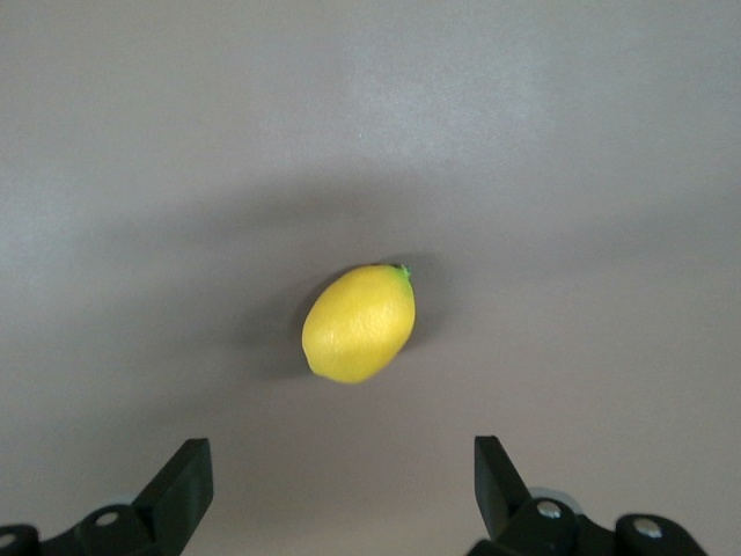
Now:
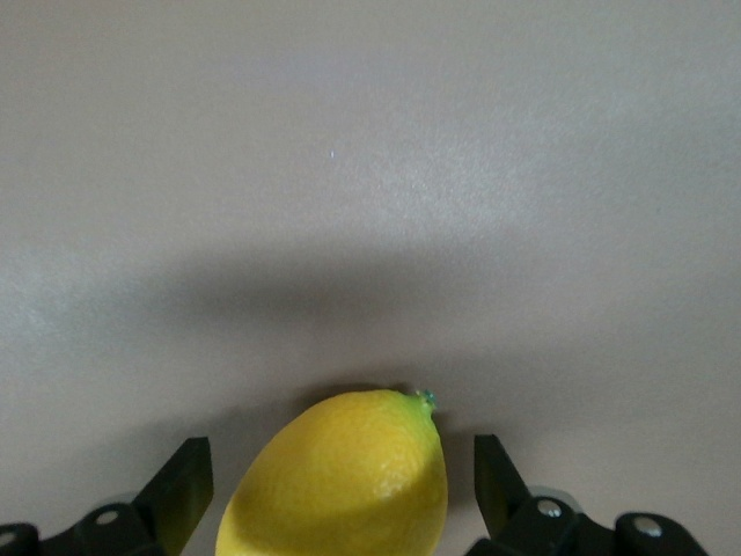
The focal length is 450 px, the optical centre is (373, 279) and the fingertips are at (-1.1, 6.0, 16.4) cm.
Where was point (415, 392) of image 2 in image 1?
[401, 265]
